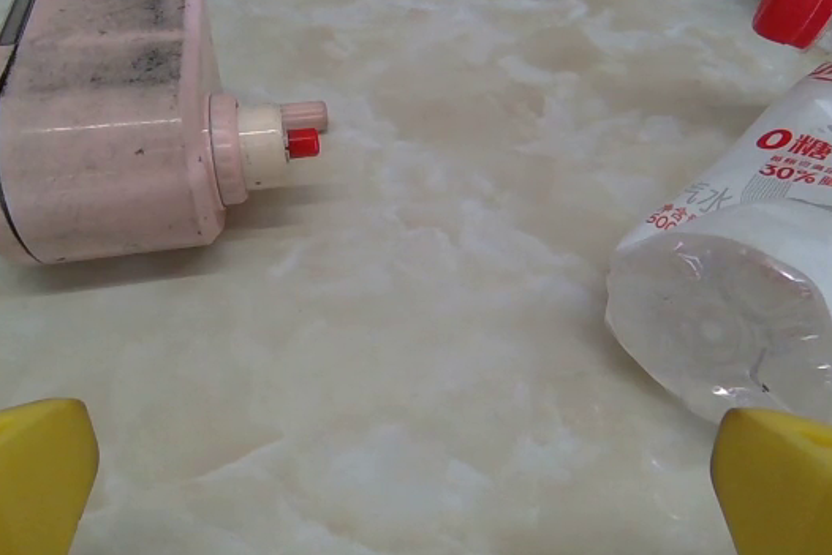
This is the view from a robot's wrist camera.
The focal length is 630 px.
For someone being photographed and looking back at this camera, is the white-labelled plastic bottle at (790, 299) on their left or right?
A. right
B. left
B
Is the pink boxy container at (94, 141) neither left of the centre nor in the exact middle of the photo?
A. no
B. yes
A
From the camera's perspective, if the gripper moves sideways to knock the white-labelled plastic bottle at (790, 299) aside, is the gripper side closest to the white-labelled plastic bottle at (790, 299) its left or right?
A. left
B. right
B
